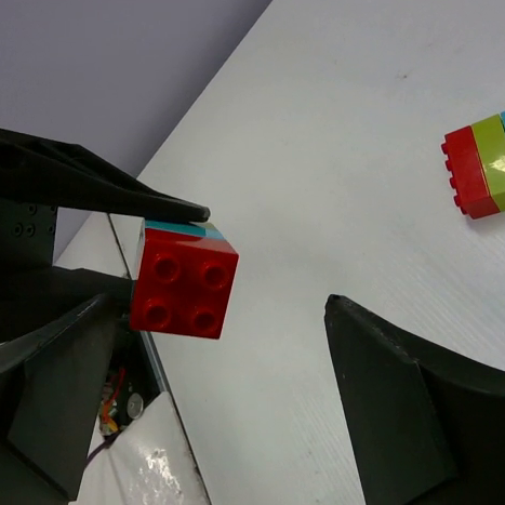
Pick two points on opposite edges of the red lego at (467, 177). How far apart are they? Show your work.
Real size: about 6.8 cm
Edges: (452, 132), (480, 216)
Size in pixels = sqrt((480 - 452)^2 + (216 - 132)^2) = 89 px
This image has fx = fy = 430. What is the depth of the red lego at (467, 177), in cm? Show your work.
Depth = focal length * real size / size in pixels = 430 * 6.8 / 89 = 32.9 cm
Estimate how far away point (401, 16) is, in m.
0.439
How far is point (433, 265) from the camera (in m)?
0.338
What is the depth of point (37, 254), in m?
0.197
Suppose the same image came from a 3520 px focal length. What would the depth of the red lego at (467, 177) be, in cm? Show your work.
Depth = focal length * real size / size in pixels = 3520 * 6.8 / 89 = 268.9 cm
